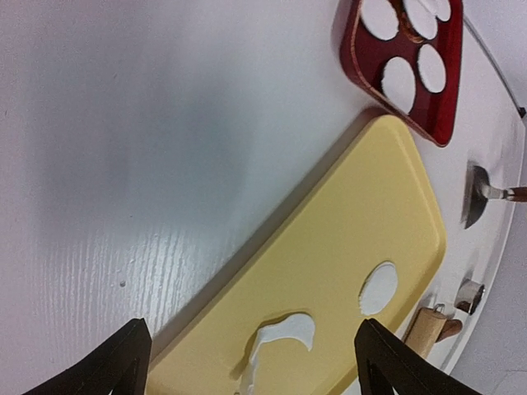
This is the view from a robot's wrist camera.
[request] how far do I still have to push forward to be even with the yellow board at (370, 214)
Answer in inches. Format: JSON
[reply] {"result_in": 5.4}
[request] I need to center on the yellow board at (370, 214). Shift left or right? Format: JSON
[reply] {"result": "right"}
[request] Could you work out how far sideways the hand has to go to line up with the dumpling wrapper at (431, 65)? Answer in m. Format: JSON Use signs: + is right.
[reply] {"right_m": 0.181}
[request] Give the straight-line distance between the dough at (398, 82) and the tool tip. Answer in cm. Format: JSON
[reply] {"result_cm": 22.8}
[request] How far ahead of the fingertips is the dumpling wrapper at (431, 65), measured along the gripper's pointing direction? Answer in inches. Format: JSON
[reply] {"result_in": 8.1}
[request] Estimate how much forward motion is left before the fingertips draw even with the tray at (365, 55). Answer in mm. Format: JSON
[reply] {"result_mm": 165}
